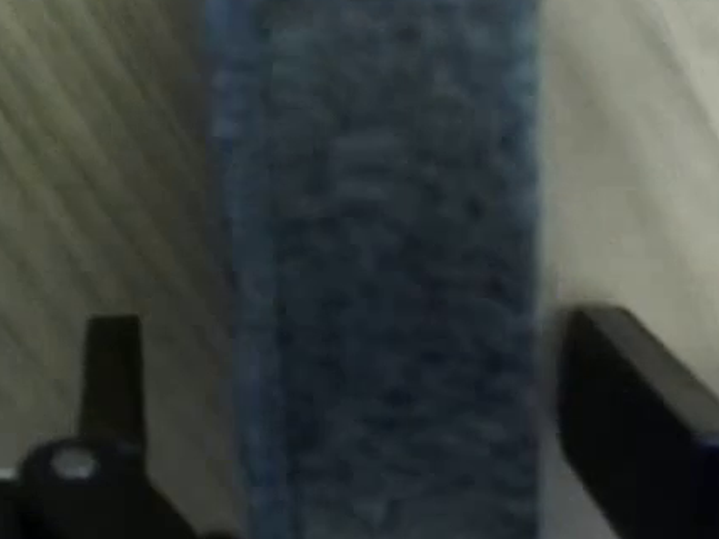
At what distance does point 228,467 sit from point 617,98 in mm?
80

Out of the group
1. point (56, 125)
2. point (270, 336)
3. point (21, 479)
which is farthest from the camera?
point (56, 125)

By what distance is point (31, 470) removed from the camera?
119 millimetres

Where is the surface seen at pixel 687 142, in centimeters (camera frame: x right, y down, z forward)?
(4.4, -1.8, 17.9)

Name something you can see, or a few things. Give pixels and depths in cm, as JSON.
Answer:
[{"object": "white board eraser", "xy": [388, 122], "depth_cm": 13.2}]

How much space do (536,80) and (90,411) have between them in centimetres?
5.9

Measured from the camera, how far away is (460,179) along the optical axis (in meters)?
0.135

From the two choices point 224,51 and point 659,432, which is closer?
point 224,51

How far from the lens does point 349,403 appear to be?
0.143 meters

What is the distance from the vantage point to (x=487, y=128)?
0.133m

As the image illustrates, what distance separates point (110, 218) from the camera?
180 mm

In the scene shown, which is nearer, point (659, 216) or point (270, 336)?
point (270, 336)

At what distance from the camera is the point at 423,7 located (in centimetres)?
12.8

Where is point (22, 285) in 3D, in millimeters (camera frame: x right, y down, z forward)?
(-51, 2, 183)

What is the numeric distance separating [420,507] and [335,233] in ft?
0.119

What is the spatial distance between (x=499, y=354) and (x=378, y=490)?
2.2 cm

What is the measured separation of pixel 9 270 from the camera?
18.2cm

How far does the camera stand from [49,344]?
0.186 metres
